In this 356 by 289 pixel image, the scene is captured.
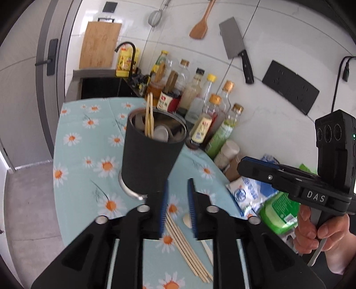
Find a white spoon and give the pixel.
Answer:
(187, 221)

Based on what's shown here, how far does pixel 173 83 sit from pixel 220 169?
1.252 feet

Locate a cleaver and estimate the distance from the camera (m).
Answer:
[236, 47], 0.347 m

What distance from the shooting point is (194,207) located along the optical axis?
0.081 meters

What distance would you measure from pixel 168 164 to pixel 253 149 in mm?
313

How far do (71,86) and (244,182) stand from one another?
94.7 cm

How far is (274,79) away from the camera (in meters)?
0.293

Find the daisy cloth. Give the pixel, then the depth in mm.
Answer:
(89, 155), 305 mm

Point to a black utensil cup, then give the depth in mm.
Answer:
(149, 155), 203 mm

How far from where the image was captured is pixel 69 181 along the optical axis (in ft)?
0.759

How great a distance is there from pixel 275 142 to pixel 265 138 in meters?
0.036

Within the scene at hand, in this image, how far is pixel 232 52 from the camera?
36.8 centimetres

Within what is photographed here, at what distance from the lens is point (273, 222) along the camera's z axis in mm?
302

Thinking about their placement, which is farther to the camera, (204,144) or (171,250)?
(204,144)

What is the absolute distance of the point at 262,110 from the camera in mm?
355

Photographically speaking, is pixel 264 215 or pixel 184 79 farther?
pixel 184 79

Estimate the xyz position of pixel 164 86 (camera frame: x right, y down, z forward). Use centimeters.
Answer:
(-6.6, -28.9, 58.7)

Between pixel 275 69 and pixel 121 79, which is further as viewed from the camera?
pixel 121 79

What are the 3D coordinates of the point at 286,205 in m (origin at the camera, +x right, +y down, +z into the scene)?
(0.310, 0.162, 0.278)

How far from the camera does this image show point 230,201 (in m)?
0.358

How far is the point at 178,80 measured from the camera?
510 millimetres
